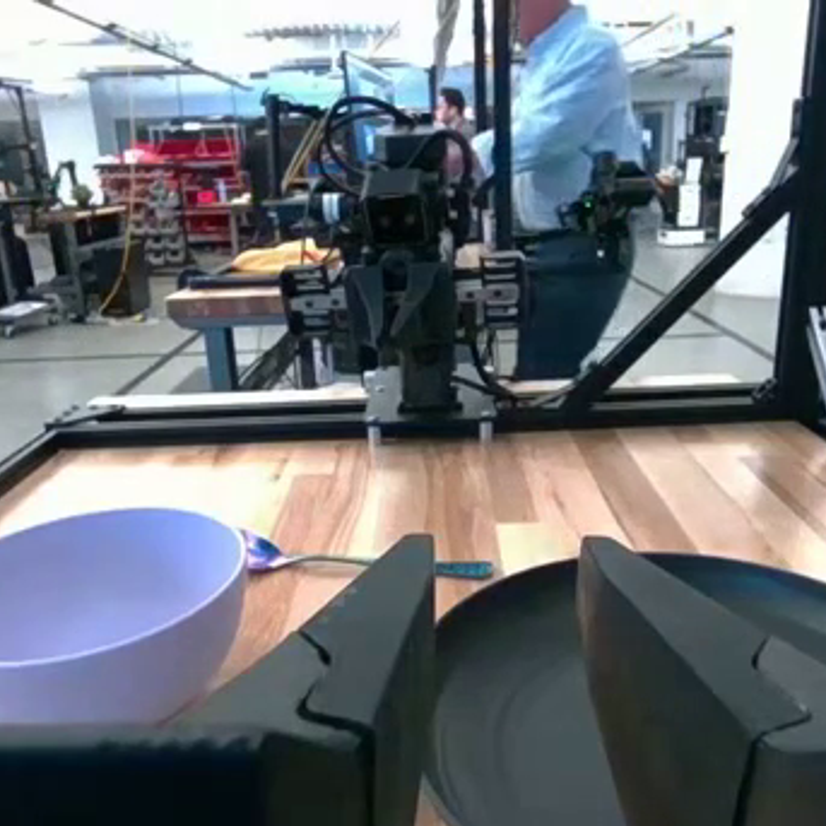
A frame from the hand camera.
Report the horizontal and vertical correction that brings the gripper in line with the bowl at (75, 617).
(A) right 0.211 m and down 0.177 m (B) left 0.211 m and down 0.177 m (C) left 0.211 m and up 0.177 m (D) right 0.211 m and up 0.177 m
(B) left 0.211 m and down 0.177 m
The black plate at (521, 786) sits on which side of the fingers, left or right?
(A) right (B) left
(A) right
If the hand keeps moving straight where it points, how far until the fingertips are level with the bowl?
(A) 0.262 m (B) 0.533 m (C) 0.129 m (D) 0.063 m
(A) 0.262 m
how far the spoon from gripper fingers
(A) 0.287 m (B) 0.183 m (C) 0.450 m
(C) 0.450 m
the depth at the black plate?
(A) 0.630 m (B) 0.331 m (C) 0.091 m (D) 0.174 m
(B) 0.331 m
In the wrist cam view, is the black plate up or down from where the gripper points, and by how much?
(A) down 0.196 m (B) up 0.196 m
(A) down 0.196 m
